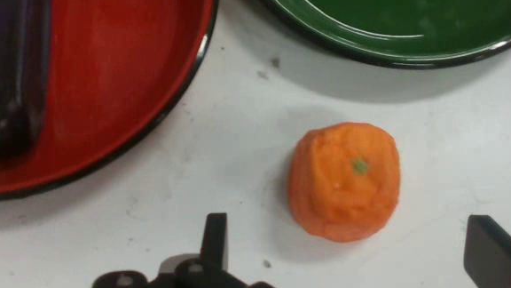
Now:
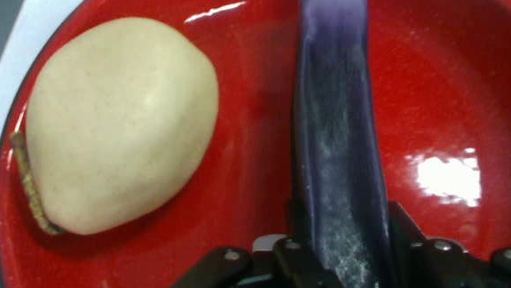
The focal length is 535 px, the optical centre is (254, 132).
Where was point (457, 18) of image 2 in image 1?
out of view
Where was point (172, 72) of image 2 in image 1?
out of view
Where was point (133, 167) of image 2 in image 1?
out of view
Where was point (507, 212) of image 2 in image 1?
[172, 37]
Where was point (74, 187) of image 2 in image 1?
out of view
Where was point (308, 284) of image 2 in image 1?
on the gripper
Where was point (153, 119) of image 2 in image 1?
out of view
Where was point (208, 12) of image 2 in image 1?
out of view
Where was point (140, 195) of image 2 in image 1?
out of view
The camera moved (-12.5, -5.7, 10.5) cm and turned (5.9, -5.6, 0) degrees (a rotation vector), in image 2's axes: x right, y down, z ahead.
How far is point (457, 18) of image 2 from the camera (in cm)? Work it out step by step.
Same point in image 1: out of view, so can't triangulate
Depth by eye ≈ 25.1 cm
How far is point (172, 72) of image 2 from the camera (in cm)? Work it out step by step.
Same point in image 1: out of view, so can't triangulate
Depth by eye ≈ 20.6 cm
